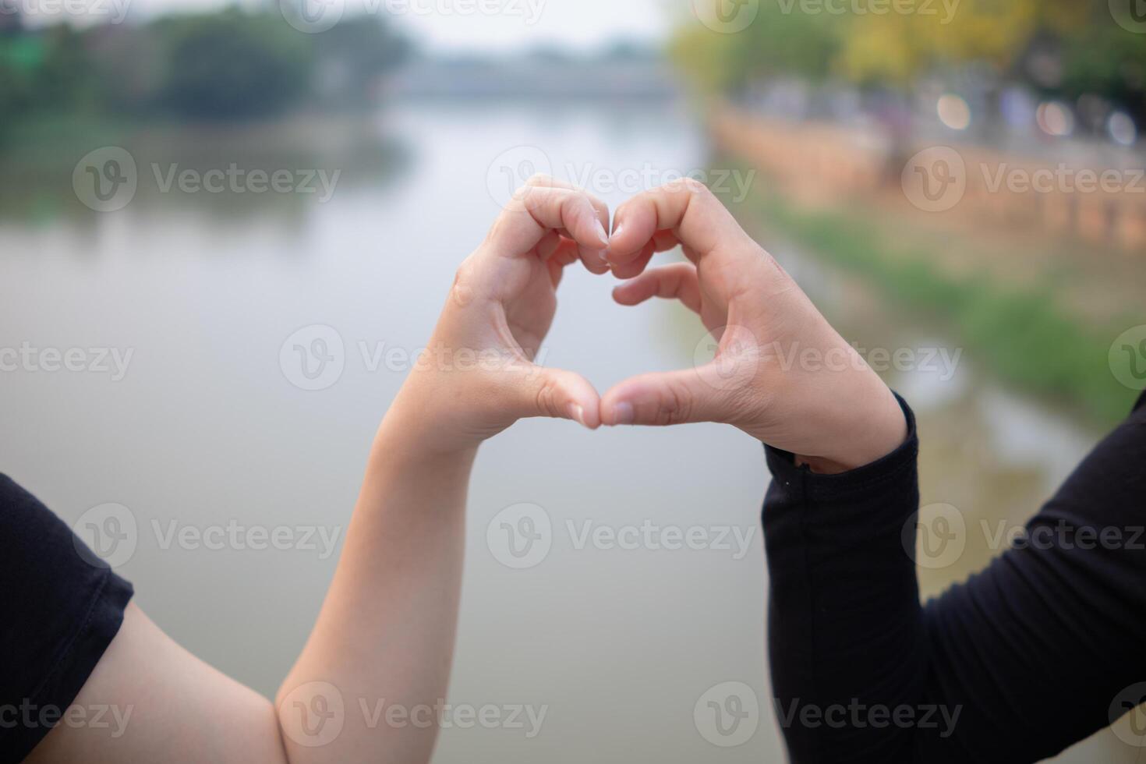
* **sensor-to-black sleeve cuff at (850, 476) distance:** 48.6cm
* **sensor-to-spot at (1123, 460) distance:** 52.2cm
* **sensor-to-spot at (829, 429) distance:** 46.1cm
* **sensor-to-spot at (814, 651) distance:** 53.0cm
* **sensor-to-spot at (1052, 551) distance:** 53.3cm
* **the spot at (829, 429) to the black sleeve cuff at (850, 476) dist:** 3.8cm
* **line length the spot at (1052, 551) to the spot at (1123, 460):** 5.8cm
